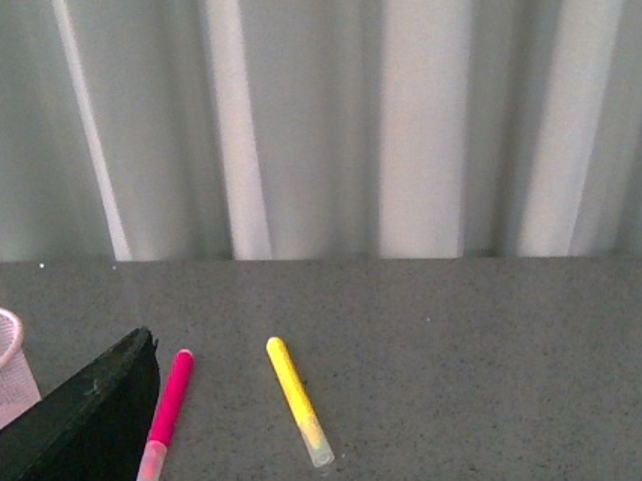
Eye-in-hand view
Lining the jaws up with the pink pen requires a translation of 5.5 inches to the left and 11.4 inches down.
To be level with the pink pen, the gripper must still advance 7.7 inches.
